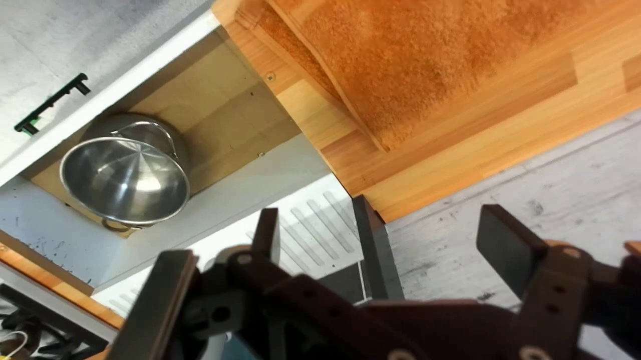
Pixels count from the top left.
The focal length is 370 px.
- distance from camera to the whole orange towel @ column 440, row 55: 25.2 centimetres
- closest to lens, the spot at pixel column 264, row 259 or the stove @ column 55, row 320: the spot at pixel column 264, row 259
- the spot at pixel column 40, row 300 compared to the spot at pixel column 566, row 18, nearer: the spot at pixel column 566, row 18
- farther object (the spot at pixel column 99, row 33 | the spot at pixel column 98, row 156): the spot at pixel column 99, row 33
- the spot at pixel column 393, row 228 depth estimate: 36.4 centimetres
- depth reading for the spot at pixel column 543, row 345: 7.1 centimetres
- true distance the stove @ column 55, row 320 to the whole orange towel @ column 440, row 55: 48.2 centimetres
